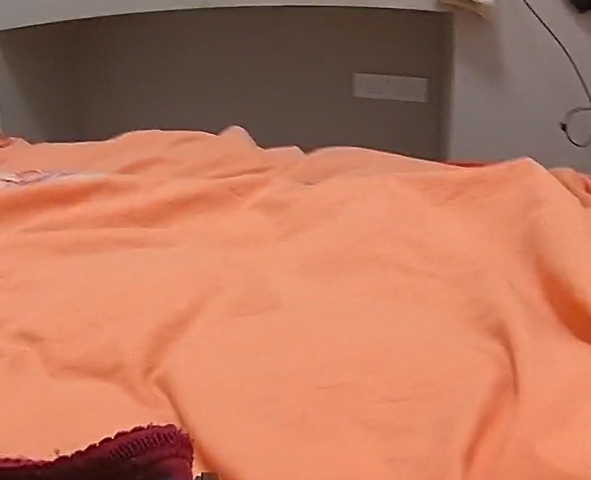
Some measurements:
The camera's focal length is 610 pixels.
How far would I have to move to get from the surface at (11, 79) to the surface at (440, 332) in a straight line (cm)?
It comes to 189.5 cm.

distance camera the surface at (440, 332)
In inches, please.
Roughly 11.1 in.

